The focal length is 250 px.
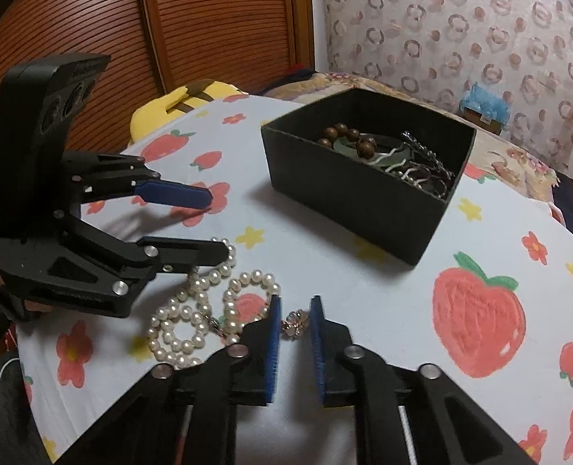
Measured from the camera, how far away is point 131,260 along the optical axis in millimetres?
100

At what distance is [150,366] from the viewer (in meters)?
0.115

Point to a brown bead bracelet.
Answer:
(347, 132)

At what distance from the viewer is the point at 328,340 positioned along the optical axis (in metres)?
0.084

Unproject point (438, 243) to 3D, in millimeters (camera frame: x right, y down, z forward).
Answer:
(106, 7, 150)

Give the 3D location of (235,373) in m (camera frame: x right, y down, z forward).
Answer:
(-0.017, 0.046, 0.071)

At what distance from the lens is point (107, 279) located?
0.085 metres

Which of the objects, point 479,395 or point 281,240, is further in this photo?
point 281,240

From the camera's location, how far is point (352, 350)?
0.075m

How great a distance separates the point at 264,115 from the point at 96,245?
0.914 feet

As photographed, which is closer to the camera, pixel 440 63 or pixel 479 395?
pixel 479 395

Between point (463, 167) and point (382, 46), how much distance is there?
2.077 metres

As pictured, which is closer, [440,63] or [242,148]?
[242,148]

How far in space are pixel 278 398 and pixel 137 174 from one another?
0.555 ft

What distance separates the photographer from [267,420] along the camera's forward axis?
3.73 inches

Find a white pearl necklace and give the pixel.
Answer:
(175, 338)

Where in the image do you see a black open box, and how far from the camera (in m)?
[357, 213], 0.148 m

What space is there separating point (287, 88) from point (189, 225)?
3.398ft

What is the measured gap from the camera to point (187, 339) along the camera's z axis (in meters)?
0.126

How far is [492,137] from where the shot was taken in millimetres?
785
